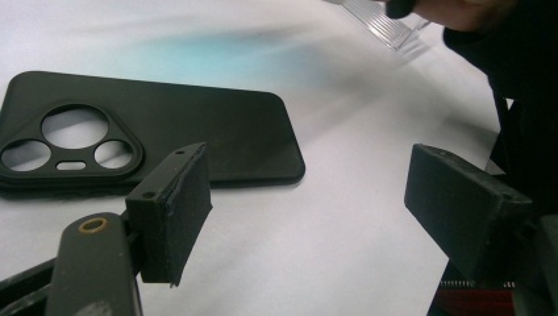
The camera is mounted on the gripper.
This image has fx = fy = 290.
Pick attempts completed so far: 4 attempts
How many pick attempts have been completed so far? So far, 4 pick attempts have been completed.
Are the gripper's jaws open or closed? Open
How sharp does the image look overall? Somewhat soft and grainy
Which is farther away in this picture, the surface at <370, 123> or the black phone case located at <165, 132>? surface at <370, 123>
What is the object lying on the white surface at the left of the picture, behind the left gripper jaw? A black phone case
